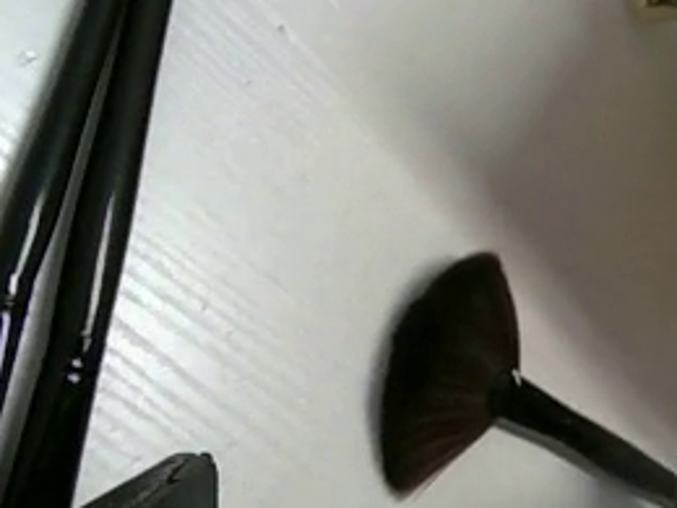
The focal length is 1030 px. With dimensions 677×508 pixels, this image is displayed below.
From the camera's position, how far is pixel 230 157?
11.72 inches

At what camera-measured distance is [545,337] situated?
0.362m

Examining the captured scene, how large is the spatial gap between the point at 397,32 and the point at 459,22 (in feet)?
0.094

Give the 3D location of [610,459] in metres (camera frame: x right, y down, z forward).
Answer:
(0.101, 0.076, 0.368)

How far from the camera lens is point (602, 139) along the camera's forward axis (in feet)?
1.279

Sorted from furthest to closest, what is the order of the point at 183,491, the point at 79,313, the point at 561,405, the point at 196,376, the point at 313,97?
the point at 561,405
the point at 313,97
the point at 196,376
the point at 79,313
the point at 183,491

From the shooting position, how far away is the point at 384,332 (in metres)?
0.322

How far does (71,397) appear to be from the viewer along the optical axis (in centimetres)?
25.5

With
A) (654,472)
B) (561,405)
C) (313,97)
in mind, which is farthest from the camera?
(654,472)

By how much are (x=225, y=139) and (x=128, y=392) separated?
7.5 centimetres

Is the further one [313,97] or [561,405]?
[561,405]

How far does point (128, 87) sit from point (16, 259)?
0.171ft

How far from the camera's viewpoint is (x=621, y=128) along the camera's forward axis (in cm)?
39.7

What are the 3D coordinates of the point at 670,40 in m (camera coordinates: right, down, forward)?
(0.137, -0.088, 0.419)

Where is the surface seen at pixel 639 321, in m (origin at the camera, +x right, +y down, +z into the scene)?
(0.119, 0.026, 0.394)

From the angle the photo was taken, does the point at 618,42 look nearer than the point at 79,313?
No

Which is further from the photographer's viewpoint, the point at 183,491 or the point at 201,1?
the point at 201,1

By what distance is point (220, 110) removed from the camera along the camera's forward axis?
298 mm

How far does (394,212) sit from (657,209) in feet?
0.443

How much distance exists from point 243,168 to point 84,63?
53 millimetres

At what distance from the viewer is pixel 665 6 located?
1.294 feet

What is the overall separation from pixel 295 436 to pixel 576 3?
20.0 cm

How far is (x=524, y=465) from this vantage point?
352mm
